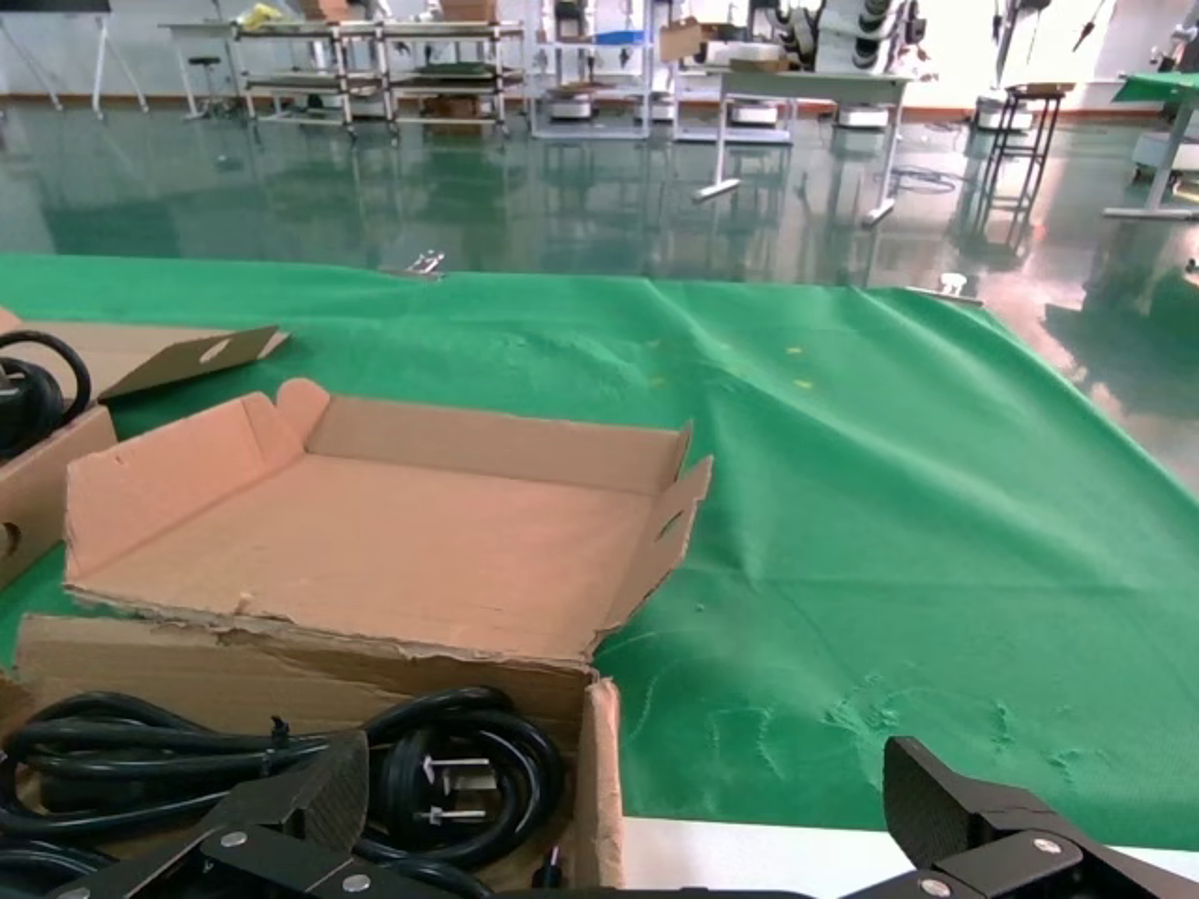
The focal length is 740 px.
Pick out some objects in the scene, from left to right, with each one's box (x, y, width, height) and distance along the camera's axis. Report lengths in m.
1. green tablecloth: [0, 257, 1199, 591]; 0.403 m
2. open cardboard box: [0, 309, 285, 279]; 0.566 m
3. black power cable: [0, 687, 564, 212]; 0.250 m
4. black power cable: [0, 330, 92, 129]; 0.368 m
5. open cardboard box: [19, 380, 693, 506]; 0.344 m
6. metal shelf cart: [232, 22, 154, 115]; 4.996 m
7. metal shelf cart: [378, 22, 147, 113]; 4.787 m
8. metal shelf cart: [525, 0, 131, 140]; 4.696 m
9. open cardboard box: [658, 17, 46, 45]; 3.140 m
10. black power cable: [892, 165, 71, 30]; 3.755 m
11. black stool: [982, 82, 91, 135]; 3.596 m

